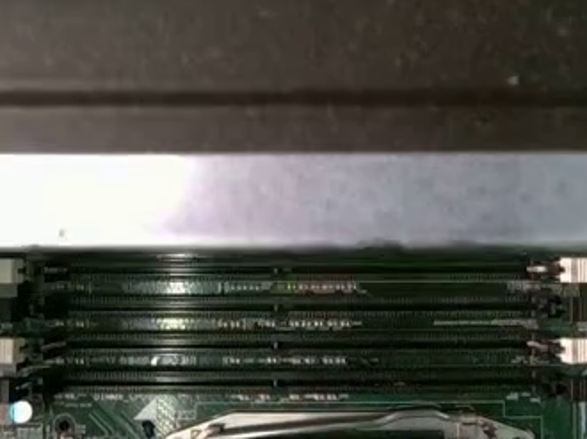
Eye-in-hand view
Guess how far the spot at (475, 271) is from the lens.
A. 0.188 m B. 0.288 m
A.
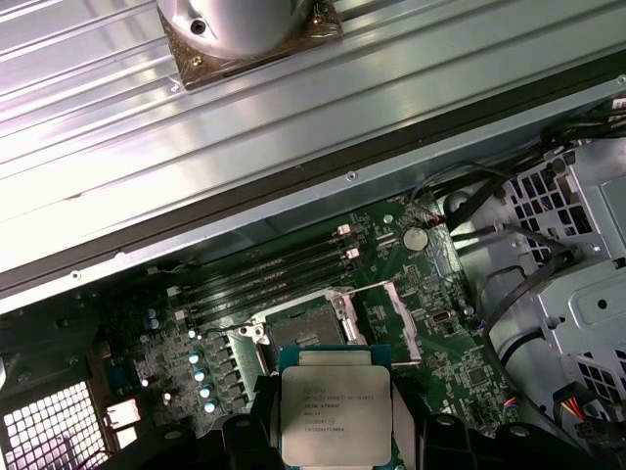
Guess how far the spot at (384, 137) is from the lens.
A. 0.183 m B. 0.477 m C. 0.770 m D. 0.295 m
A.
